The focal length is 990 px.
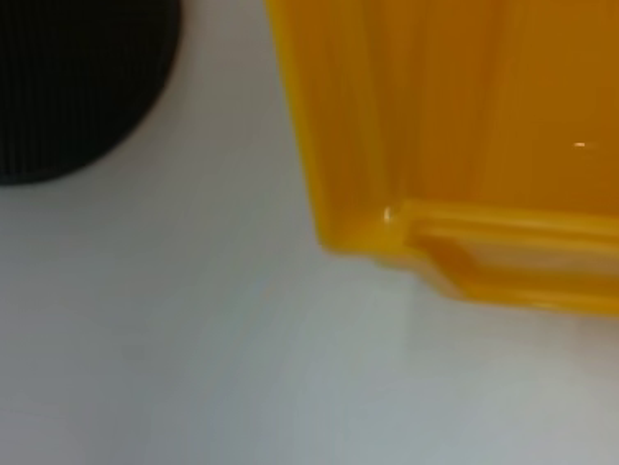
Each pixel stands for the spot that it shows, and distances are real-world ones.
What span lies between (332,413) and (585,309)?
6.1 centimetres

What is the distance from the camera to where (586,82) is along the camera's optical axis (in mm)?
210

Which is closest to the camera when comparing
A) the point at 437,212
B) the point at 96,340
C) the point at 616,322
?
the point at 437,212

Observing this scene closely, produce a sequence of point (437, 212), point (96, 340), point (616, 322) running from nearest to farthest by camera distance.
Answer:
point (437, 212), point (616, 322), point (96, 340)

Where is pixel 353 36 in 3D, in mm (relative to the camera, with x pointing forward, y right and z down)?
(137, 6, -27)

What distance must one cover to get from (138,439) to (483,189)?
9.2 cm

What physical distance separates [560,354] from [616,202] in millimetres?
33

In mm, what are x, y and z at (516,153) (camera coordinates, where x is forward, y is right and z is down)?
(210, 44, -17)

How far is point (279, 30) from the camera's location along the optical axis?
0.131 meters

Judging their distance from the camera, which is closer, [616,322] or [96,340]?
[616,322]

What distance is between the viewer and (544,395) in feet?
0.648

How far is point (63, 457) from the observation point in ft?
0.730

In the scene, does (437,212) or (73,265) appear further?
(73,265)

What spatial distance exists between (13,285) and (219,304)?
51 mm

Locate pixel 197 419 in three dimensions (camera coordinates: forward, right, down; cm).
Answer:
(21.6, -2.4, 4.1)

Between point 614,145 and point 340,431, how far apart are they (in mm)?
83

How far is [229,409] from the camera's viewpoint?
21.5 cm

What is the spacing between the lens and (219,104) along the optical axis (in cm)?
23.6

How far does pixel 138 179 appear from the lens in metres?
0.237

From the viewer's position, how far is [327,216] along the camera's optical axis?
0.493 feet

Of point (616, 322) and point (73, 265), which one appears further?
point (73, 265)

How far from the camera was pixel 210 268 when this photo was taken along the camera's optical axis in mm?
225

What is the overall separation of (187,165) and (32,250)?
42 millimetres
